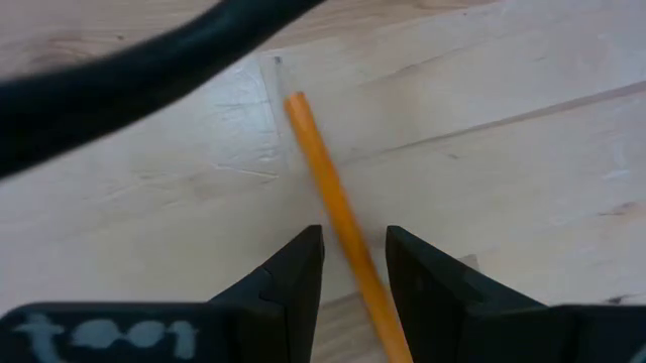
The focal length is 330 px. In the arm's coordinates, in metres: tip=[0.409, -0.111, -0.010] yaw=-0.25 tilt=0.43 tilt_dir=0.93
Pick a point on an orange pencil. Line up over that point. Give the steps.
Orange pencil: pixel (333, 216)
Going straight down, the gripper lands at: (355, 241)
Error right in the image ~ -0.008 m
Error up in the image ~ 0.008 m
Image right, in the arm's axes = (cos(yaw), sin(yaw)) = (cos(-0.25), sin(-0.25)) = (0.969, -0.247)
Image up, in the arm's axes = (-sin(yaw), cos(yaw)) = (0.247, 0.969)
Move = error right * image right + error up * image up = -0.008 * (0.969, -0.247) + 0.008 * (0.247, 0.969) = (-0.006, 0.010) m
Goal = tip + move = (0.409, -0.111) + (-0.006, 0.010) = (0.403, -0.101) m
Distance to move = sqrt((-0.006)**2 + 0.010**2) = 0.012 m
Lined up before the move (within 0.02 m)? 0.012 < 0.02, so yes
